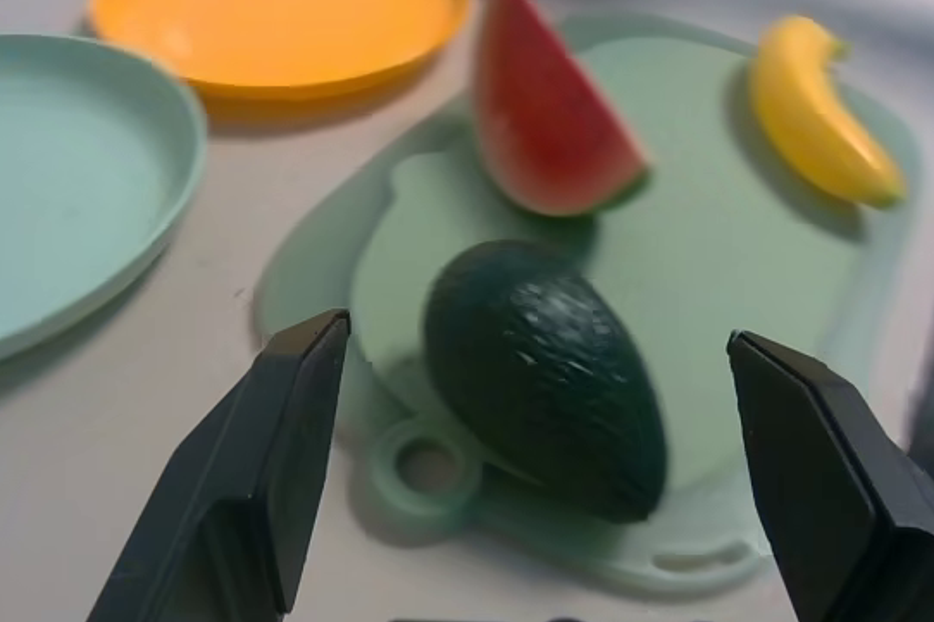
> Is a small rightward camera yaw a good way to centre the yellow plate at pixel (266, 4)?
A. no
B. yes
A. no
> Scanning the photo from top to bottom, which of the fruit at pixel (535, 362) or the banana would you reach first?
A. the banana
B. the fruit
A. the banana
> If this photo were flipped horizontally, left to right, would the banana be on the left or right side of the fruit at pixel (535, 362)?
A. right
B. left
B. left
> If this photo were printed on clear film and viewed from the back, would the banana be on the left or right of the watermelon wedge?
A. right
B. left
B. left
